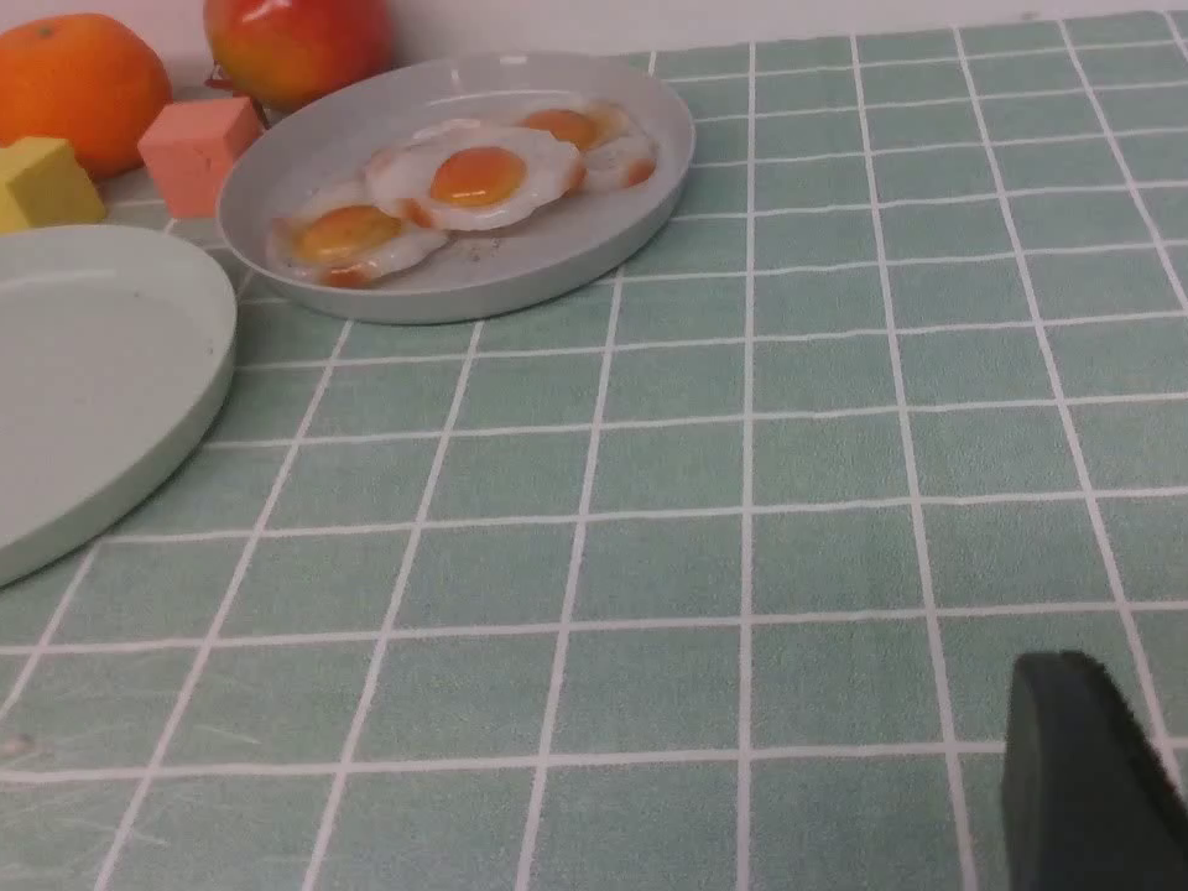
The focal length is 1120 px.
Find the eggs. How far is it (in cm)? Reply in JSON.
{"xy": [472, 181], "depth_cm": 42.9}
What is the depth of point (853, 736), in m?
0.260
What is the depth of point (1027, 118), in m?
0.464
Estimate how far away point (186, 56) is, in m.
0.550
